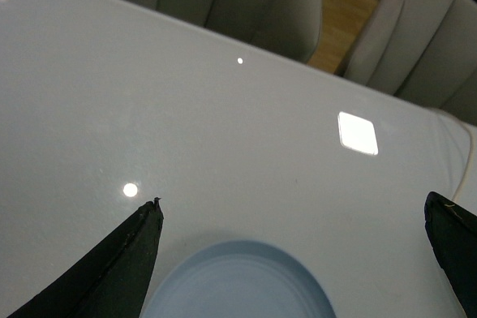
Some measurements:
Q1. How close are the fingertips to the plate near (x=247, y=279), distance-wise?
A1. About 0.281 m from the plate near (x=247, y=279).

